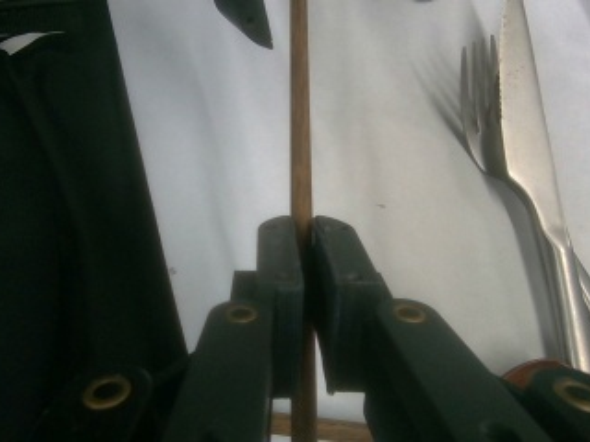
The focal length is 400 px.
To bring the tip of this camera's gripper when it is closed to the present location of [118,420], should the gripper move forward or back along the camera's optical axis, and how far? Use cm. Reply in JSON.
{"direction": "back", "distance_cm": 6.6}

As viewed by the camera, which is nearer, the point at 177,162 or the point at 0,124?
the point at 177,162

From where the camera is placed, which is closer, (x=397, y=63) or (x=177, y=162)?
(x=177, y=162)

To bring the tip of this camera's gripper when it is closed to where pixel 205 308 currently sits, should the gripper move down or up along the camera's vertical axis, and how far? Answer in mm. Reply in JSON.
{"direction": "down", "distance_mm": 30}

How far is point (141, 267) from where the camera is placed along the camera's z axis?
0.583ft

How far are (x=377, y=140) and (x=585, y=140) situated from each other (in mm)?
103

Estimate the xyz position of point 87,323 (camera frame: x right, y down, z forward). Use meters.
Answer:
(-0.098, 0.048, 0.182)

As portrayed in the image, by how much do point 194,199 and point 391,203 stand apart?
0.089 meters

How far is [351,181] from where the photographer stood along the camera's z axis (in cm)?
18.7

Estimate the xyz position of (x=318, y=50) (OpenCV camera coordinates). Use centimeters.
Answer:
(1.1, -8.5, 20.0)

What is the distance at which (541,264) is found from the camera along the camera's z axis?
18.7 centimetres

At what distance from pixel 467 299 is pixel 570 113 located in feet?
0.360

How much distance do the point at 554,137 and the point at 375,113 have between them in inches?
3.48

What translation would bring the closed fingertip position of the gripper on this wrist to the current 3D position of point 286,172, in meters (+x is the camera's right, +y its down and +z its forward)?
(-0.005, -0.029, 0.072)

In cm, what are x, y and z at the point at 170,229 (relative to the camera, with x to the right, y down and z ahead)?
(-5.5, 0.4, 17.3)

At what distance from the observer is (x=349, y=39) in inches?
7.99

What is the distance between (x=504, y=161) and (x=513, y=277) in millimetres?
52

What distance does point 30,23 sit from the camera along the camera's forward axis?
30.5cm

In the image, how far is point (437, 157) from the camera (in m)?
0.194

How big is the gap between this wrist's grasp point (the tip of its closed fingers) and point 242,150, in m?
0.086

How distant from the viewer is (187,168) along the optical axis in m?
0.180

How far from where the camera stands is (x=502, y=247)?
0.188m

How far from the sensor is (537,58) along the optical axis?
0.212 m

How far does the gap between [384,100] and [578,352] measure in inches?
5.37
